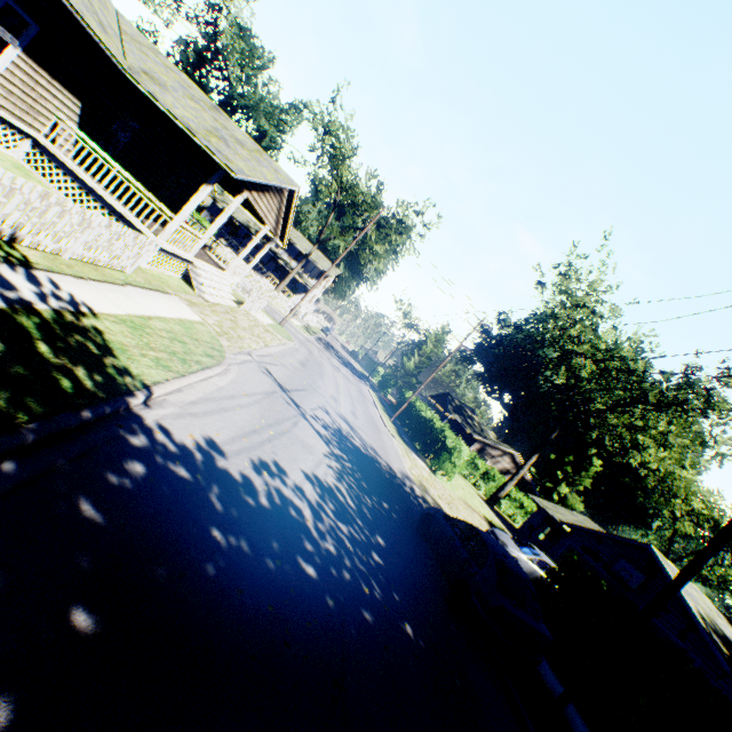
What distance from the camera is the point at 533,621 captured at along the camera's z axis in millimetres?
7812

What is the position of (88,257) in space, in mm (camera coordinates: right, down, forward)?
(-6761, -2635, 8922)

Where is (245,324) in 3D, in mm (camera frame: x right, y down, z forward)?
(-5909, -2044, 17922)

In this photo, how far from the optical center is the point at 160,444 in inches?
214

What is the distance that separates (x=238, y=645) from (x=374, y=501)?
727cm

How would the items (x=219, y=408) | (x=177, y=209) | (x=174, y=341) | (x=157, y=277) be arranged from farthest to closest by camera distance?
1. (x=177, y=209)
2. (x=157, y=277)
3. (x=174, y=341)
4. (x=219, y=408)

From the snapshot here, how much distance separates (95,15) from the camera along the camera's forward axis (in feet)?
36.0

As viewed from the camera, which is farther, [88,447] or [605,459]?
[605,459]

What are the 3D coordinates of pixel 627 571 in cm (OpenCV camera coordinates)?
(1424, 1118, 1994)

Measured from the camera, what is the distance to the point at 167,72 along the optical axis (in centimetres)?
1477

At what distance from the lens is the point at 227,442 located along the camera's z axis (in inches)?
276

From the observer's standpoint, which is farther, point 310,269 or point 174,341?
point 310,269

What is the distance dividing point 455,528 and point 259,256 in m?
18.8

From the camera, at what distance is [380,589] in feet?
22.1

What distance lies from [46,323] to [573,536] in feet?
95.5

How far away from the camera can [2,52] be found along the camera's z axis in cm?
1156

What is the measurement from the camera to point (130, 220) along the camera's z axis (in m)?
12.2

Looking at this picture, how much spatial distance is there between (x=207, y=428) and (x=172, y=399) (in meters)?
0.83

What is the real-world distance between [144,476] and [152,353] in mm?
3572

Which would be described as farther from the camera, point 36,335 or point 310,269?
point 310,269

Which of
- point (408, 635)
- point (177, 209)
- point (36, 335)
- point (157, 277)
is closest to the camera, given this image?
point (36, 335)

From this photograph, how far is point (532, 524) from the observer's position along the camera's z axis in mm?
34500

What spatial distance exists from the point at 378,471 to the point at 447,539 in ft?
14.3
